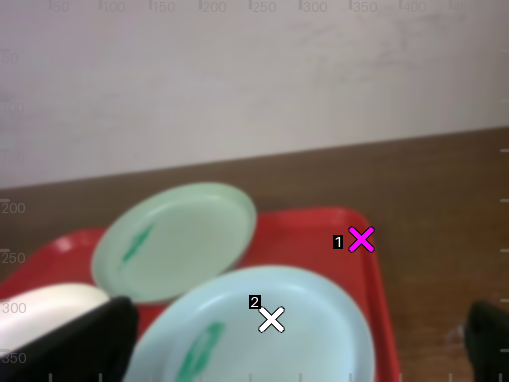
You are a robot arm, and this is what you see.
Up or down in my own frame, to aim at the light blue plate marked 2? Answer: down
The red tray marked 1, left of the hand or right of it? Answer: right
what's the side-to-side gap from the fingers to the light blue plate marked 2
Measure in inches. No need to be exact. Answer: 1 left
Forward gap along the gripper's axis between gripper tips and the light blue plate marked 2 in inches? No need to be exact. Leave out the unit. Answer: 6
